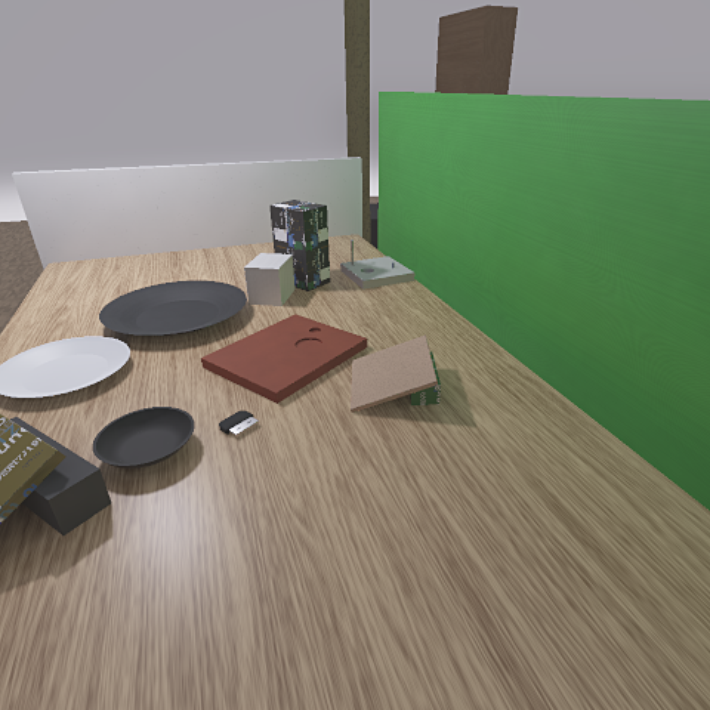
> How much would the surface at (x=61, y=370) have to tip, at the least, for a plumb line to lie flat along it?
90 degrees
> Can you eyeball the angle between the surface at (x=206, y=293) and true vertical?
69 degrees
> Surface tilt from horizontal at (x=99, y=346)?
23 degrees
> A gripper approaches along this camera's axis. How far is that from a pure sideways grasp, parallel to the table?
29 degrees
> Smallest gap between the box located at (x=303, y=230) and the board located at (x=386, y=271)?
1.6 inches
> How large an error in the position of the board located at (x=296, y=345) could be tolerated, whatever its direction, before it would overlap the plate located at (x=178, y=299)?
2.1 inches
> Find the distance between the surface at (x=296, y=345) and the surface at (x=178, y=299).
11.1 inches
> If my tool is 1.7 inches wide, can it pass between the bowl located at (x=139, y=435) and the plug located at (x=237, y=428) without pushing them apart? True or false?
false
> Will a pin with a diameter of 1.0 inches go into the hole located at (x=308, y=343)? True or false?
true
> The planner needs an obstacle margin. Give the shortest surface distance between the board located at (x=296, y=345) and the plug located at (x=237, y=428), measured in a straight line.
1.4 inches
